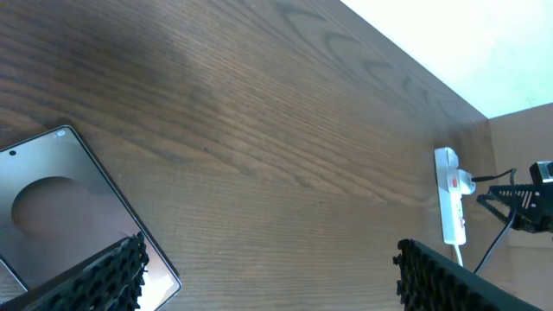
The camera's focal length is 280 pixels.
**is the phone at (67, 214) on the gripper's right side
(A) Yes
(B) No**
(B) No

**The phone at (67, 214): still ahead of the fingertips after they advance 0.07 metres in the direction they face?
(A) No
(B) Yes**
(B) Yes

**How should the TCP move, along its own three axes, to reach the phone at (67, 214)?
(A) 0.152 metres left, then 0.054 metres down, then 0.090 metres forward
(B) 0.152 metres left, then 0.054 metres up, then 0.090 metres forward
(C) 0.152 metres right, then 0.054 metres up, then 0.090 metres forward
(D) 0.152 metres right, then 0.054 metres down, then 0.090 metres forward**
(A) 0.152 metres left, then 0.054 metres down, then 0.090 metres forward

